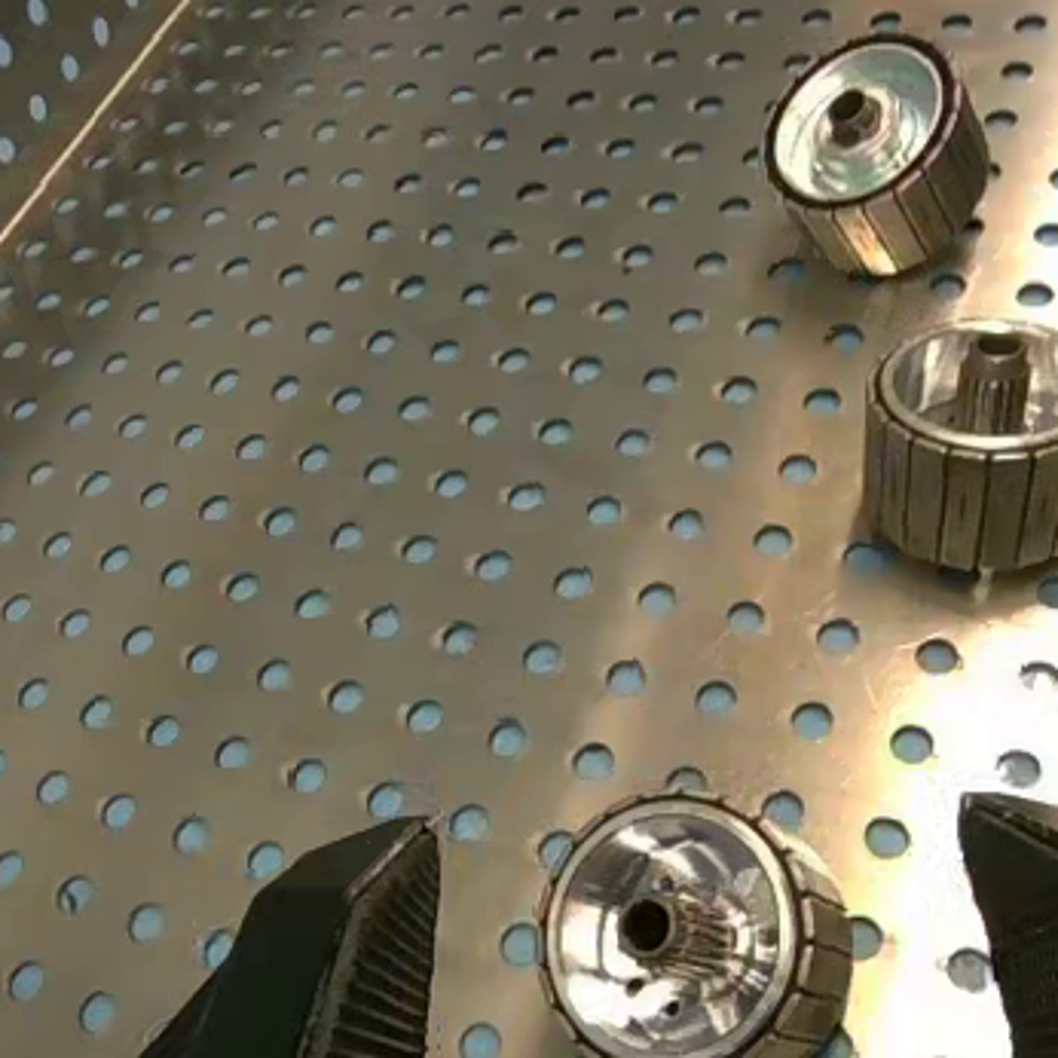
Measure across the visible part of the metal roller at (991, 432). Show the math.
True size ≈ 3.7 cm
Edge pixels: (987, 571), (995, 323)
Apparent size = √((995 − 987)² + (571 − 323)²) = 248 px
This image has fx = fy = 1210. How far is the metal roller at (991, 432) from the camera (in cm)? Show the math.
Depth = focal length × true size / apparent size = 1210 × 3.7 / 248 = 18.1 cm
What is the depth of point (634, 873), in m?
0.156
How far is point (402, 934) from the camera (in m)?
0.094
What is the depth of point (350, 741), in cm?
20.2
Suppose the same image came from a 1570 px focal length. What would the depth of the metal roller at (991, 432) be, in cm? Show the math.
Depth = focal length × true size / apparent size = 1570 × 3.7 / 248 = 23.4 cm
